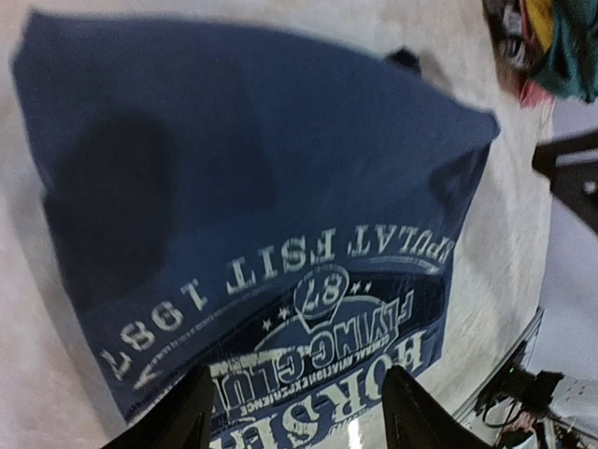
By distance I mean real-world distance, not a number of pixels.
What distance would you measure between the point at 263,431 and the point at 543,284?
0.675m

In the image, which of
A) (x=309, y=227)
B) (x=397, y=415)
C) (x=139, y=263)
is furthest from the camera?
(x=309, y=227)

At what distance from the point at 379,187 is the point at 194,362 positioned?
0.456ft

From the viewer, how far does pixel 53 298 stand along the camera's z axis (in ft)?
0.399

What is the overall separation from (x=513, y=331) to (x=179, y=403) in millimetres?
608

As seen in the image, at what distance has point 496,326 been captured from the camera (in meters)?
0.404

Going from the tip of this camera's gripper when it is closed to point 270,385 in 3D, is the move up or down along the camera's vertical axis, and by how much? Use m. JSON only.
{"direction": "down", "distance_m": 0.048}

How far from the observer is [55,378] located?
0.406 feet

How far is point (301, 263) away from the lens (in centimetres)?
16.8

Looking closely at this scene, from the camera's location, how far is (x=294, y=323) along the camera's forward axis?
179 mm

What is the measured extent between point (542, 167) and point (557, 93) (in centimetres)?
23.4

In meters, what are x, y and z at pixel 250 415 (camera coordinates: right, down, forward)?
(-0.028, 0.120, 0.168)

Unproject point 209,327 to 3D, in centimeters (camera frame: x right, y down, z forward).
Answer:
(-4.4, 5.4, 14.9)

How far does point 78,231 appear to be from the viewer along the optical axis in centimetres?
11.1

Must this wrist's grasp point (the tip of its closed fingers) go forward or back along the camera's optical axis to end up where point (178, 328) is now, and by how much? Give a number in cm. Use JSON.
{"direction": "forward", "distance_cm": 4.5}

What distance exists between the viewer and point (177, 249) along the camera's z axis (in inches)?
5.11

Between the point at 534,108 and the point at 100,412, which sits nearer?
the point at 100,412

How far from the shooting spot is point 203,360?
0.151 m

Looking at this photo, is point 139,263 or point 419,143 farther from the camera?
point 419,143

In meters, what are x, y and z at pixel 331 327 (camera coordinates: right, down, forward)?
(0.022, 0.069, 0.195)

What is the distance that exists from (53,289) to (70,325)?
21mm

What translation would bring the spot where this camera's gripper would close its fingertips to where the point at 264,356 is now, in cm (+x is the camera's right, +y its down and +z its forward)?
(-1.9, 2.7, 8.0)

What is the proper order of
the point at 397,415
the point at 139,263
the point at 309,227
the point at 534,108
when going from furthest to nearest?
1. the point at 534,108
2. the point at 309,227
3. the point at 139,263
4. the point at 397,415

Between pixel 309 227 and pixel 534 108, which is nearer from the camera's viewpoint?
pixel 309 227

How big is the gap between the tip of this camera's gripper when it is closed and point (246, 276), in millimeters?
70

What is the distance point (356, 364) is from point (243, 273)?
0.382ft

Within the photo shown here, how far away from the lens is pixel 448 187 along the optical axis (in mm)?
204
